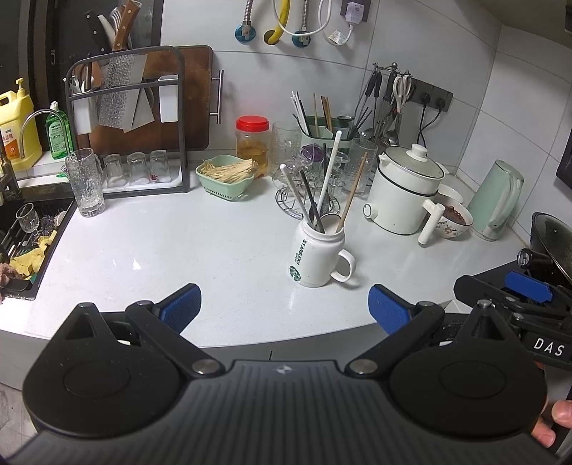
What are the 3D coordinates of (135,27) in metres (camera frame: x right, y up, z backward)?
(-0.404, 0.534, -0.488)

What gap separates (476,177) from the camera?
0.984 meters

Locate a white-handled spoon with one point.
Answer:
(330,168)

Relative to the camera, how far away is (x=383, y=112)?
2.444 ft

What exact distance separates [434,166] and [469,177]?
650mm

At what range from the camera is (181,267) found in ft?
1.598

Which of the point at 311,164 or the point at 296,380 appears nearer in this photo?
the point at 296,380

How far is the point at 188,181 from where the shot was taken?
68.8cm

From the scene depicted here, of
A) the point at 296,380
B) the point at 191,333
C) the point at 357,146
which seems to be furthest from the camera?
the point at 357,146

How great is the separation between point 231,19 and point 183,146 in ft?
1.234

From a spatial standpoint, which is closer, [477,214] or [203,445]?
[203,445]

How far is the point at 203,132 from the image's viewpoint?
679 millimetres

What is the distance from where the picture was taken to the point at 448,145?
3.221 feet

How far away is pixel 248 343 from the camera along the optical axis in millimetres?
389

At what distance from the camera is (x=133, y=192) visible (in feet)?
2.067

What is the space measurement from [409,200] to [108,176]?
791mm

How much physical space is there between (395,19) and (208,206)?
81.4 centimetres

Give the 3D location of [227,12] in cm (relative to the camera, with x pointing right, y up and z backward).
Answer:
(-15.3, 56.6, -53.4)
